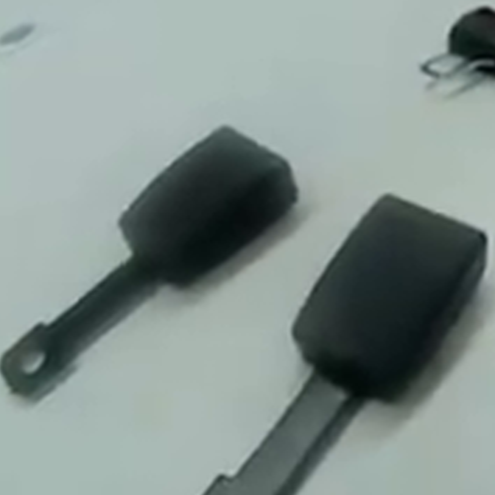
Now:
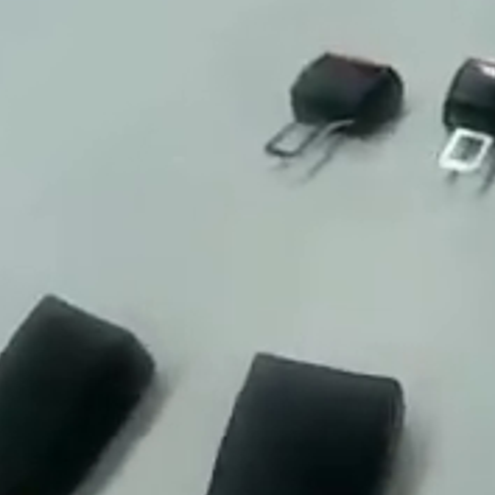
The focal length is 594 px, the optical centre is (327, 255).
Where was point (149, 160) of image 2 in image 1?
[320, 58]
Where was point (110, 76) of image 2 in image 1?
out of view
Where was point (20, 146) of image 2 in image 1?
[207, 28]
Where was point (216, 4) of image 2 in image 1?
out of view
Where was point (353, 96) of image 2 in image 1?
out of view
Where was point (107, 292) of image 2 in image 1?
[267, 144]
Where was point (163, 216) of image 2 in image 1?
[325, 100]
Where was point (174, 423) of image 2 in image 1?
[301, 243]
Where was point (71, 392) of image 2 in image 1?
[228, 195]
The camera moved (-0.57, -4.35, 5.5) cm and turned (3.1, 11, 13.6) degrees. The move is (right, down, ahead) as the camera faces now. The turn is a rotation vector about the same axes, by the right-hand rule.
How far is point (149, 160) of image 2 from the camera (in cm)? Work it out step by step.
Match in image 1: (320, 58)
Lens distortion: too large to triangulate
Depth by eye ≈ 31.6 cm
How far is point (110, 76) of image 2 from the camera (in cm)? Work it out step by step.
Match in image 1: out of view, so can't triangulate
Depth by eye ≈ 38.9 cm
